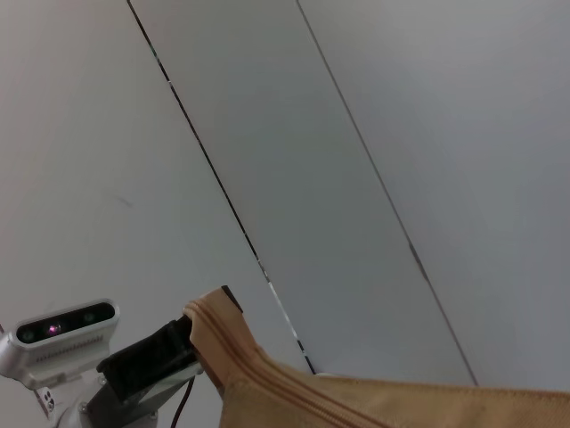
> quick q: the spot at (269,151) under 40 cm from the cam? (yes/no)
no
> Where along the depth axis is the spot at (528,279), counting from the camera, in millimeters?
541 mm
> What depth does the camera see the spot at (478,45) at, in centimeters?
50.3 cm
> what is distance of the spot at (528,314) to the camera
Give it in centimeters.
55.9 cm
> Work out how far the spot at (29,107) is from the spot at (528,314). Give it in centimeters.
76.8 cm
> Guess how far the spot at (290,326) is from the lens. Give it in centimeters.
98.3 cm
